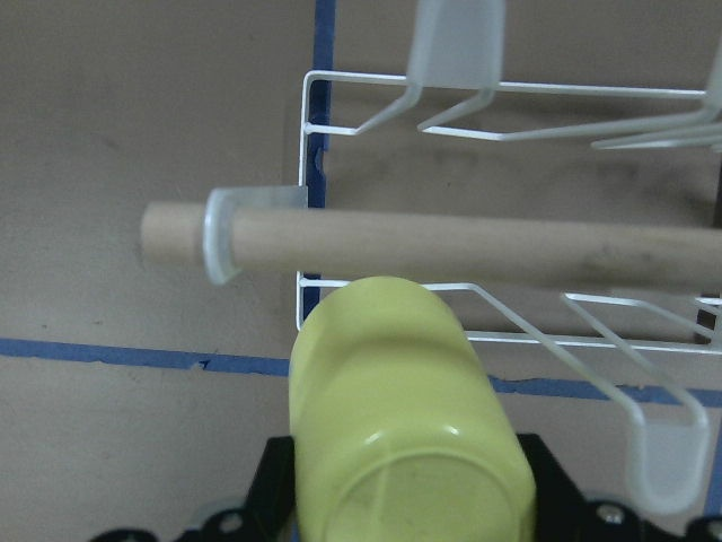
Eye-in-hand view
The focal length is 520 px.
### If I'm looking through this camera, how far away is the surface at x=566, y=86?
262 millimeters

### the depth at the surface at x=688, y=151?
269 millimeters

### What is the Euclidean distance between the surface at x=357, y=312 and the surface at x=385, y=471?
60 millimeters

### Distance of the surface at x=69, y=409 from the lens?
296 millimeters

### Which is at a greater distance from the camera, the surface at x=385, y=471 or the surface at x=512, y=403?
the surface at x=512, y=403

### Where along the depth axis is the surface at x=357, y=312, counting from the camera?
170 millimeters

